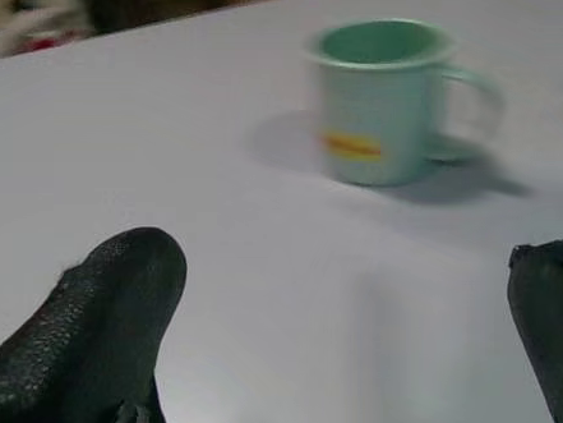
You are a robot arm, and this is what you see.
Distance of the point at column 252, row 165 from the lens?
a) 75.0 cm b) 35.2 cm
b
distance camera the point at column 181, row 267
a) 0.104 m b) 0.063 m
a
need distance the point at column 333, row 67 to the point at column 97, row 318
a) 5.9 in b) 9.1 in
b
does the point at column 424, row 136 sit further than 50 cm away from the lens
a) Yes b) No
b
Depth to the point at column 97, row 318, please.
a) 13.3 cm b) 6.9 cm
b
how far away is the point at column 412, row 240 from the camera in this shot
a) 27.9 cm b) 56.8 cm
a
